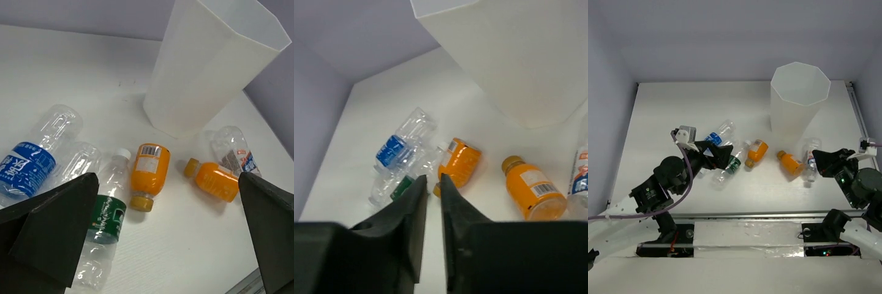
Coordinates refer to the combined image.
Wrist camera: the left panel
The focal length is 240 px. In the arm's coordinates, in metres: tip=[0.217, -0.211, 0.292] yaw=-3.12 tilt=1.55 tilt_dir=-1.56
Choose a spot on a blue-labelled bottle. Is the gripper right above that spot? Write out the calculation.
Blue-labelled bottle: pixel (22, 168)
Going straight down, the gripper lands at: (93, 268)
Error right in the picture ≈ -0.127 m
Error up in the picture ≈ 0.105 m
Picture right, in the arm's axes = (cos(yaw), sin(yaw)) = (cos(-3.12), sin(-3.12)) = (-1.000, -0.022)
Picture up, in the arm's axes = (-sin(yaw), cos(yaw)) = (0.022, -1.000)
Move = error right · picture right + error up · picture up = -0.127 · (-1.000, -0.022) + 0.105 · (0.022, -1.000) = (0.129, -0.102) m
New position = tip + move = (0.217, -0.211) + (0.129, -0.102) = (0.346, -0.313) m
Distance to move = √(0.129² + (-0.102)²) = 0.164 m
Lined up (within 0.02 m)? 0.164 ≥ 0.02, so no
